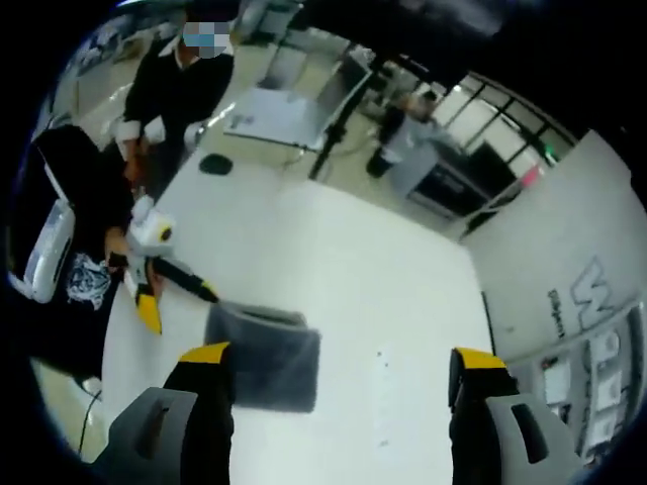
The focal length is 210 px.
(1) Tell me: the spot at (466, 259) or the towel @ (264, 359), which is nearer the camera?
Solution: The towel @ (264, 359), it seems.
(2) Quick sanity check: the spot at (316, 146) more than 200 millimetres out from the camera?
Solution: Yes.
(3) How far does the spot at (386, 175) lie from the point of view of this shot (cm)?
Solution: 236.6 centimetres from the camera.
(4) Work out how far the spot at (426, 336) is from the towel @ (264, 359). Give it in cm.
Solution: 44.4 centimetres
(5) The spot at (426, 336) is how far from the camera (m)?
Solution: 0.532 metres, roughly.
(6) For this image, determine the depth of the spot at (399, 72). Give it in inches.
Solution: I'd estimate 133.4 inches.
